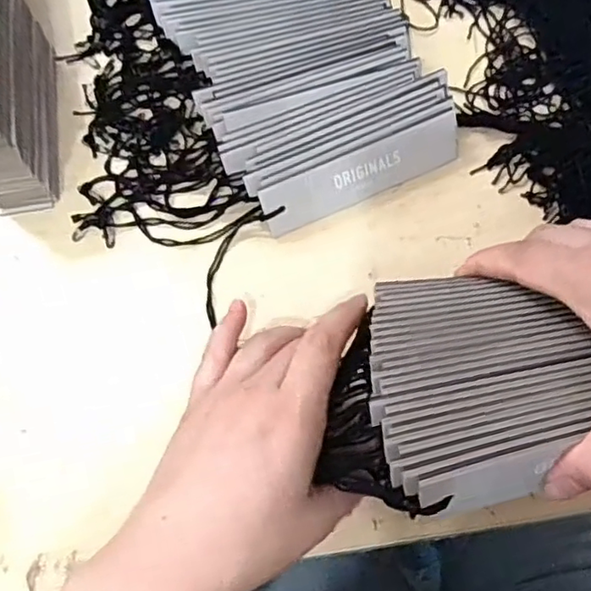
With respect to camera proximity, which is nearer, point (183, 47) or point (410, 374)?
point (410, 374)

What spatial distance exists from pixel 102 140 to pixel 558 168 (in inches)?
11.19

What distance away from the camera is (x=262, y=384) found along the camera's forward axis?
0.26m

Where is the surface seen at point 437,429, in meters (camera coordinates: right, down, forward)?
(0.053, 0.050, 0.217)

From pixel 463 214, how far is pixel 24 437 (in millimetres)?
273

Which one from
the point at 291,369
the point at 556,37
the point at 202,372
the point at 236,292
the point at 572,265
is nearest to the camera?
the point at 572,265

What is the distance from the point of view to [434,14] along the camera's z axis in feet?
1.43

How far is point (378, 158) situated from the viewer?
35.9 cm

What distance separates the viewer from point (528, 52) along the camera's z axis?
0.41 metres

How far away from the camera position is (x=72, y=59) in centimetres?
43.7

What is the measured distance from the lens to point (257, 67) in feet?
1.27

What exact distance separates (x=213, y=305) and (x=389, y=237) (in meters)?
0.11

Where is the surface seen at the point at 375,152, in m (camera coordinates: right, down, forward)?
(0.047, -0.083, 0.357)

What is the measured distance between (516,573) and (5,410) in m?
0.35

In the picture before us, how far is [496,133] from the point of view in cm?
38.4

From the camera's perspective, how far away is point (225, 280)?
1.152ft

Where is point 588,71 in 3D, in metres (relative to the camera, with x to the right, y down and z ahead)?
(0.187, -0.142, 0.379)

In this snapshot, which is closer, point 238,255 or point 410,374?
point 410,374

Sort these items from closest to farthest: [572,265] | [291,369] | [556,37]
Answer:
[572,265]
[291,369]
[556,37]

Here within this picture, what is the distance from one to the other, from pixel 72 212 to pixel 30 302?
0.06 metres

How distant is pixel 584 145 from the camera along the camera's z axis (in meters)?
0.36

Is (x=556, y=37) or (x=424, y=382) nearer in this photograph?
(x=424, y=382)

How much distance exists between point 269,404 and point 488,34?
1.044ft
